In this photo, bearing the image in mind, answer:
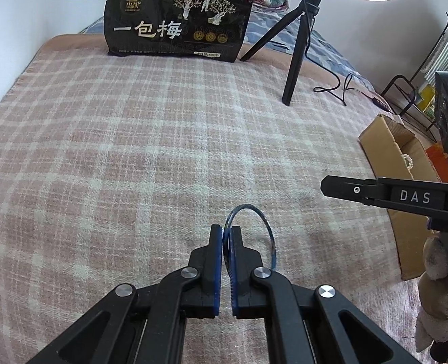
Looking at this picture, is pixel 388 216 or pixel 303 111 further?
pixel 303 111

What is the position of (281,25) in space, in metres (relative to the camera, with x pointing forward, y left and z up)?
(0.266, -0.098, 0.262)

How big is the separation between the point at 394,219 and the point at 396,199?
20.1cm

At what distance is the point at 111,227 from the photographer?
14.4 centimetres

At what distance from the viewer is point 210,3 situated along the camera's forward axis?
0.232m

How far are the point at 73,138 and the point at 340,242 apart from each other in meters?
0.300

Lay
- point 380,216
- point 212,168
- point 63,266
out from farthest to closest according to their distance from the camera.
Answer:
1. point 380,216
2. point 212,168
3. point 63,266

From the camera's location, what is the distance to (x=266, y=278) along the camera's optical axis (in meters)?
0.074

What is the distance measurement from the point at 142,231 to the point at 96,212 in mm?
43

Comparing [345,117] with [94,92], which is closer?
[94,92]

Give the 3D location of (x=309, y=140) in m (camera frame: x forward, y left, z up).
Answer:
(0.261, -0.116, 0.056)

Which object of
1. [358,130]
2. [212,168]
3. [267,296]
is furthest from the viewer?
[358,130]

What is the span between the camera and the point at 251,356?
11.9 centimetres

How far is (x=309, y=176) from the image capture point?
225 millimetres

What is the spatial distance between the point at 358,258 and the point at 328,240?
4.9 centimetres

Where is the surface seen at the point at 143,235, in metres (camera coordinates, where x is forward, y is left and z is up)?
(0.149, 0.062, -0.041)

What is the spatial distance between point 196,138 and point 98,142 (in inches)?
4.00

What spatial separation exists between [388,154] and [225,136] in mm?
237

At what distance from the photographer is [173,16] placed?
9.40 inches

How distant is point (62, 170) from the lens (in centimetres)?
15.2

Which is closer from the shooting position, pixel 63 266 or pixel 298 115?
pixel 63 266

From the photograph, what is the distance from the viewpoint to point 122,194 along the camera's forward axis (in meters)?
0.160

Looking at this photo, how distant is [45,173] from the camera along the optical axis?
0.473 feet
